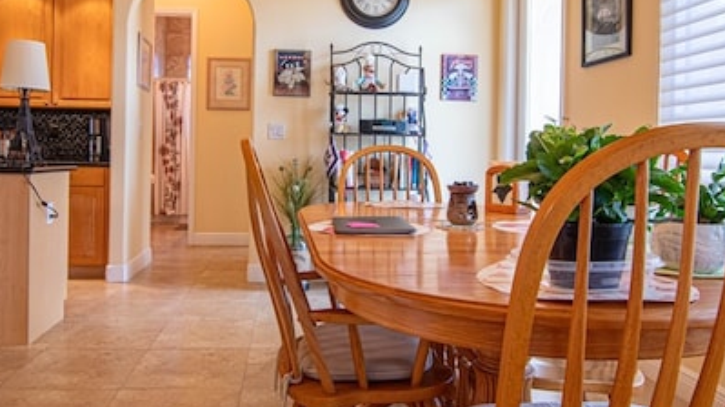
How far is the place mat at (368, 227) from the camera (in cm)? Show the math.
Edges: (329, 226), (415, 226)
Physical span ≈ 24.3 cm
Span in pixels = 415 - 329 = 86 px
Focal length ≈ 570 px
Depth = focal length · physical span / span in pixels = 570 · 24.3 / 86 = 161.1 cm
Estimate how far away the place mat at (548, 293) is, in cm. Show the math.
Edges: (480, 270), (699, 297)
Physical span ≈ 34.7 cm
Span in pixels = √((699 - 480)² + (297 - 270)²) = 221 px
Depth = focal length · physical span / span in pixels = 570 · 34.7 / 221 = 89.5 cm
